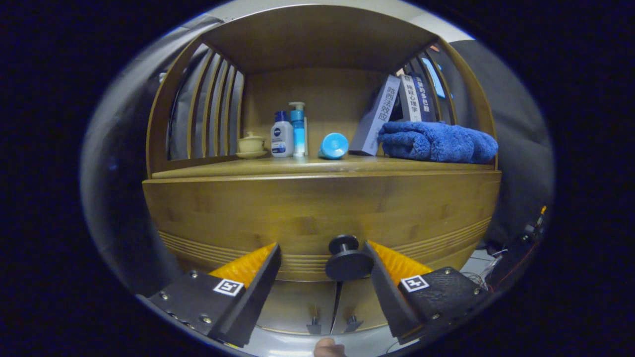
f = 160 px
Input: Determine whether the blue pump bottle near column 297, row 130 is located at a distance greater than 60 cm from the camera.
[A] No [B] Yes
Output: A
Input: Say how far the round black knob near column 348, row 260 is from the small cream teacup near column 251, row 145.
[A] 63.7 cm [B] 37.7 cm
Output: B
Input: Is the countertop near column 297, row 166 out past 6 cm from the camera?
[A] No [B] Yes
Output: B
